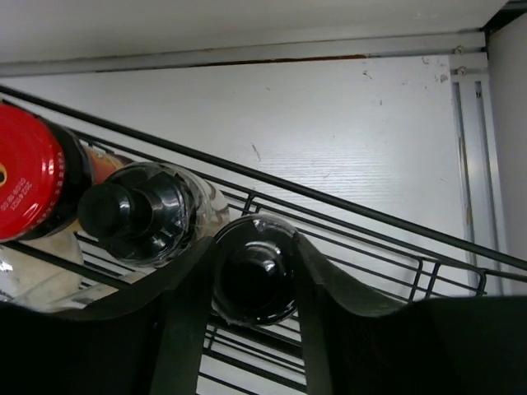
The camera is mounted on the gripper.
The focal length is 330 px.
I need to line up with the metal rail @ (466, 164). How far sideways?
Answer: 10.7 in right
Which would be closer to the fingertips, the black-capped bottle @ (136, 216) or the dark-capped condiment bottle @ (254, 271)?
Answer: the dark-capped condiment bottle
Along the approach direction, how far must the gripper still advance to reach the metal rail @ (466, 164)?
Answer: around 8.8 in
